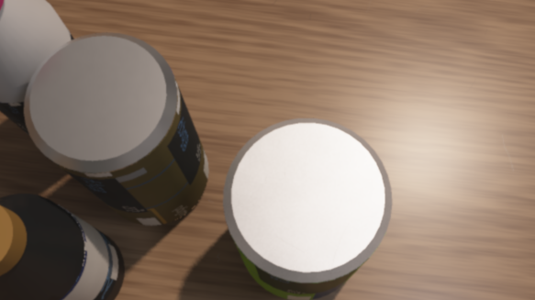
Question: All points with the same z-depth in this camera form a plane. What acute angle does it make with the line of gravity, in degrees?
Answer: 72 degrees

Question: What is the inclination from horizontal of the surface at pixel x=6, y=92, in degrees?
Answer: 88 degrees

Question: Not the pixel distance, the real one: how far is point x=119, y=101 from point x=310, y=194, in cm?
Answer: 9.1 cm

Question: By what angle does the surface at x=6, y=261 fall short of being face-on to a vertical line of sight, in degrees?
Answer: 89 degrees

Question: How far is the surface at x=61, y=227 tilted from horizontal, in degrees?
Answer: 60 degrees

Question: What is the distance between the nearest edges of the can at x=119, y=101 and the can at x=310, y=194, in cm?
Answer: 2.8 cm

